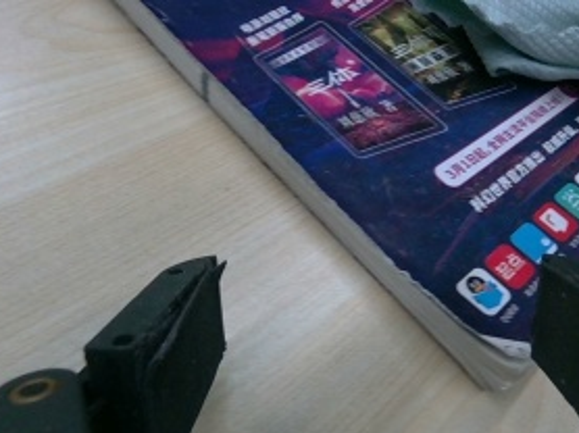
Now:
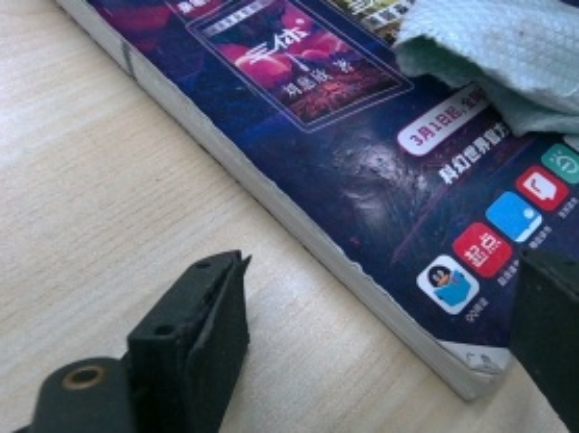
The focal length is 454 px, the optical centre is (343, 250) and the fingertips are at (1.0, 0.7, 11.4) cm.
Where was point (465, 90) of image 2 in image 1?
[488, 135]
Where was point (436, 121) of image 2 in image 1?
[466, 160]
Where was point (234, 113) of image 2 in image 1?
[297, 138]
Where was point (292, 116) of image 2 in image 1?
[346, 143]
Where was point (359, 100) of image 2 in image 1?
[402, 137]
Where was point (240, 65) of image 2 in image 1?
[301, 95]
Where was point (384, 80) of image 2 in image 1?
[422, 121]
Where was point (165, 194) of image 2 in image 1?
[233, 202]
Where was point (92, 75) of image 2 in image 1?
[167, 91]
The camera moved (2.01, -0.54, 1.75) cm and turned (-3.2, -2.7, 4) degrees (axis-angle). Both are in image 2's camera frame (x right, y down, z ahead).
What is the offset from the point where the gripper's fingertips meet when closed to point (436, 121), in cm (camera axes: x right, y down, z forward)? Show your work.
Match in image 1: (466, 160)
Lens distortion: small
Without the rotation = (466, 160) rotated by (3.2, 2.7, -4) degrees = (483, 122)
Parallax in x = 483 − 436 = 47 px
Pixels from centre = 483 − 343 = 140 px
Depth = (focal length × move right − pixels from centre × move ahead) / parallax = (454 × 2.01 − 140 × 1.75) / 47 = (912.54 − 245) / 47 = 667.54 / 47 = 14.2 cm
Right of the camera = (x − centre x) × depth / focal length = (436 − 343) × 14.2 / 454 = 2.9 cm
Down from the camera = (y − centre y) × depth / focal length = (121 − 250) × 14.2 / 454 = -4.0 cm
Offset = (right, down, depth) − fingertips = (2.9, -4.0, 14.2) − (1.0, 0.7, 11.4) = (1.9, -4.7, 2.8) cm
Would closing now pinch that exact spot? no
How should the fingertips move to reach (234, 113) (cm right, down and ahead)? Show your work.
Match in image 1: (297, 138)
Lens distortion: small
Without the rotation = (297, 138) rotated by (3.2, 2.7, -4) degrees = (309, 114)
Parallax in x = 309 − 234 = 75 px
Pixels from centre = 309 − 343 = -34 px
Depth = (focal length × move right − pixels from centre × move ahead) / parallax = (454 × 2.01 − (-34) × 1.75) / 75 = (912.54 − (-59.5)) / 75 = 972.04 / 75 = 13.0 cm
Right of the camera = (x − centre x) × depth / focal length = (234 − 343) × 13.0 / 454 = -3.1 cm
Down from the camera = (y − centre y) × depth / focal length = (113 − 250) × 13.0 / 454 = -3.9 cm
Offset = (right, down, depth) − fingertips = (-3.1, -3.9, 13.0) − (1.0, 0.7, 11.4) = (-4.1, -4.6, 1.6) cm
Would closing now pinch that exact spot? no
